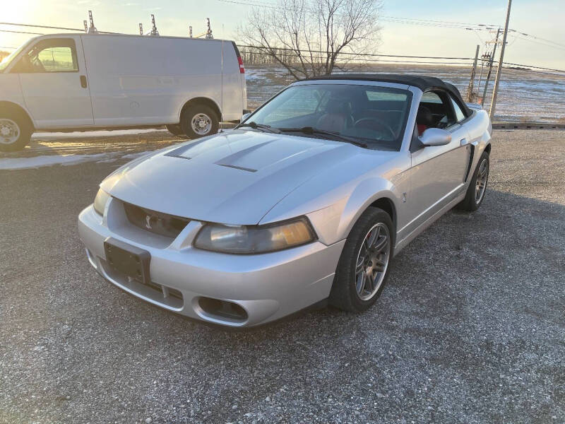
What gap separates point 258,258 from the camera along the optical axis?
1.97m

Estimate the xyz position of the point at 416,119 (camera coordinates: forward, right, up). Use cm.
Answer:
(314, 104, 72)

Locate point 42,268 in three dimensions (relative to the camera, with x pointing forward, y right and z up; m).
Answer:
(3.21, -1.90, -0.45)

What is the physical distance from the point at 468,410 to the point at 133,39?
841cm

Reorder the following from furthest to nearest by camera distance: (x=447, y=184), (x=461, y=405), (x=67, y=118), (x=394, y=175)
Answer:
(x=67, y=118) > (x=447, y=184) > (x=394, y=175) > (x=461, y=405)

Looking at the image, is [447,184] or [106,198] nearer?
[106,198]

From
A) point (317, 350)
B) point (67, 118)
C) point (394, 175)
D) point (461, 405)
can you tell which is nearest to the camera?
point (461, 405)

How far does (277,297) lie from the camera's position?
2.02 metres

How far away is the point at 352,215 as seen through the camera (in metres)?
2.32

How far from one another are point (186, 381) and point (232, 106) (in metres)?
7.72

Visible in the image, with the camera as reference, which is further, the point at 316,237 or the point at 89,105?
the point at 89,105

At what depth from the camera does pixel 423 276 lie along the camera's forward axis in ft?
10.6

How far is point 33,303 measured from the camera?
8.92 feet

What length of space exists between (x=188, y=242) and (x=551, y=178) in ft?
21.4

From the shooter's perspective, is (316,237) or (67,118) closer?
(316,237)

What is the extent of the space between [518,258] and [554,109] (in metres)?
36.4

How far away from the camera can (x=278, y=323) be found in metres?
2.13

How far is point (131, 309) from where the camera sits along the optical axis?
2658 millimetres

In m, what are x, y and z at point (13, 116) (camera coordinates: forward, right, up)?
(7.33, -4.89, 1.74)

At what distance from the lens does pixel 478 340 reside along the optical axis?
2438 millimetres

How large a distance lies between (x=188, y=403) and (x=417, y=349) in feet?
4.29

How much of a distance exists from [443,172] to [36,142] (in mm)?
8823

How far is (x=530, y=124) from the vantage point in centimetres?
1588
